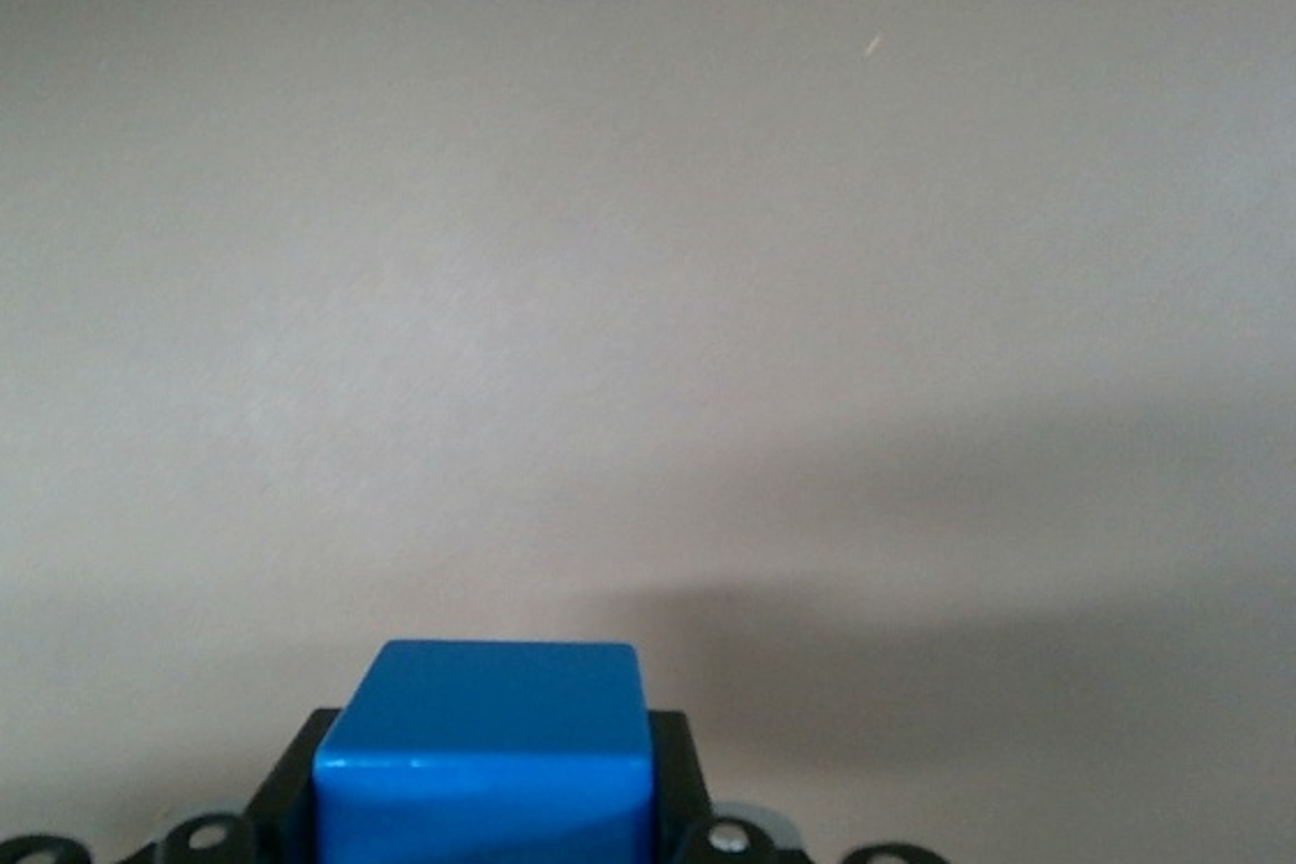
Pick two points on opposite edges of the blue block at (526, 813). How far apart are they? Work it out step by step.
Physical span ≈ 4.5 cm
Endpoints: (319, 813), (650, 813)
Span in the image = 650 − 319 = 331 px
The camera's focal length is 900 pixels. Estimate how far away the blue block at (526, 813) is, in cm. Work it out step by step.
Depth = focal length × physical span / span in the image = 900 × 4.5 / 331 = 12.2 cm
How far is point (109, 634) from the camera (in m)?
0.302
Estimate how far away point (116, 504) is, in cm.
29.9
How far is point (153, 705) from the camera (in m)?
0.301
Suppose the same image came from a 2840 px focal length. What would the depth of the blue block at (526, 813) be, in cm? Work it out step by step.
Depth = focal length × physical span / span in the image = 2840 × 4.5 / 331 = 38.6 cm
